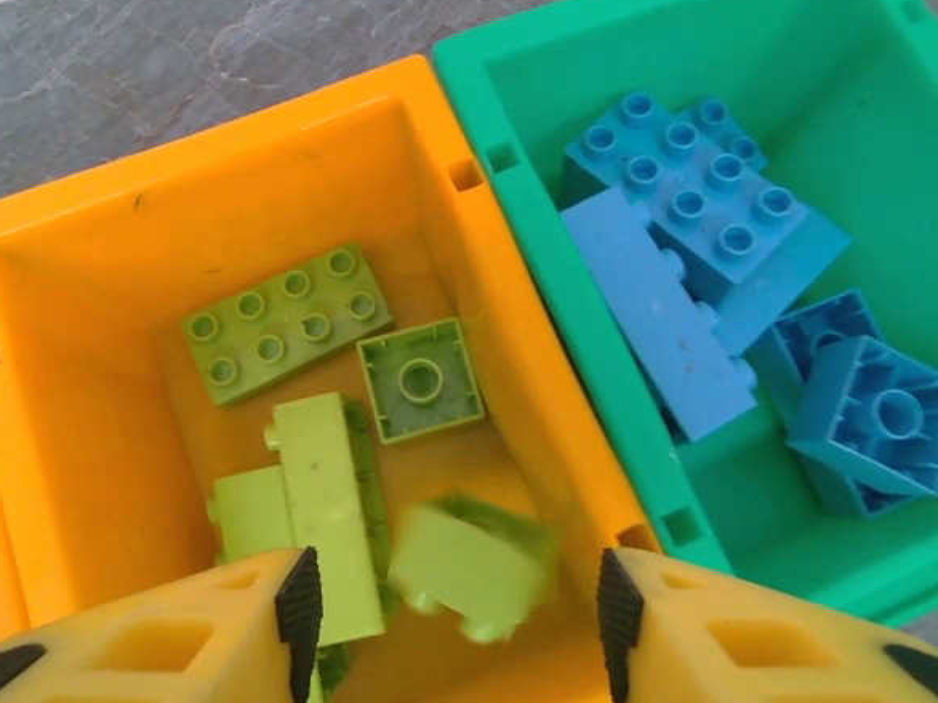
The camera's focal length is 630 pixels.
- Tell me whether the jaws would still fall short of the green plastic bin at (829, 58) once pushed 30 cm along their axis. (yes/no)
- no
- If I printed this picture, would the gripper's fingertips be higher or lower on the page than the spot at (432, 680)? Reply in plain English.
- In the picture, the gripper's fingertips appear higher than the spot at (432, 680).
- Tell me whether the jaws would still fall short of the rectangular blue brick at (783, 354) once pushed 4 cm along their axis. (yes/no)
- yes
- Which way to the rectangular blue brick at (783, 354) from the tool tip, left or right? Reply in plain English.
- To bring the tool in line with the rectangular blue brick at (783, 354), nudge it right.
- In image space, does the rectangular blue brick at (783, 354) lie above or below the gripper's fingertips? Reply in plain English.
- In the image, the rectangular blue brick at (783, 354) is above the gripper's fingertips.
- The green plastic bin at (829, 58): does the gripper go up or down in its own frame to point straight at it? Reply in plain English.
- For pointing at the green plastic bin at (829, 58), the required vertical shift in the gripper's frame is up.
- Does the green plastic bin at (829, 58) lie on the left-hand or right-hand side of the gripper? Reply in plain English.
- In this image, the green plastic bin at (829, 58) sits on the gripper's right.
